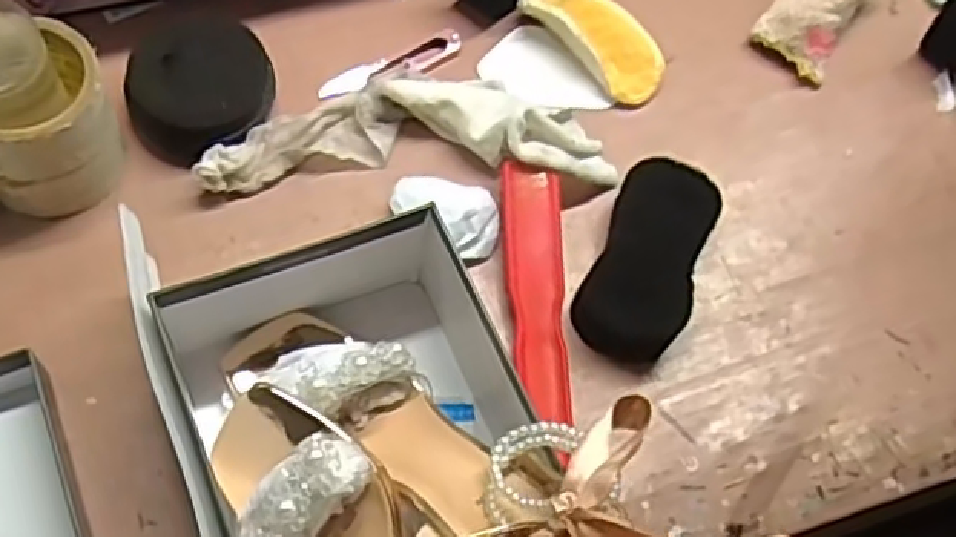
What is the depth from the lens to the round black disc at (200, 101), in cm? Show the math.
Edges: (123, 91), (276, 91)
Physical size parallel to the image plane ≈ 9.8 cm
Size in the image = 276 − 123 = 153 px
Focal length ≈ 920 px
Depth = focal length × physical size ÷ size in the image = 920 × 9.8 ÷ 153 = 58.9 cm
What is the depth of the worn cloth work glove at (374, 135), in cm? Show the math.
Edges: (192, 172), (612, 164)
Physical size parallel to the image plane ≈ 26.9 cm
Size in the image = √((612 − 192)² + (172 − 164)²) = 420 px
Depth = focal length × physical size ÷ size in the image = 920 × 26.9 ÷ 420 = 58.9 cm
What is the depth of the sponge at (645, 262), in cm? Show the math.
Edges: (691, 166), (610, 359)
Physical size parallel to the image plane ≈ 12.9 cm
Size in the image = √((691 − 610)² + (359 − 166)²) = 209 px
Depth = focal length × physical size ÷ size in the image = 920 × 12.9 ÷ 209 = 56.8 cm
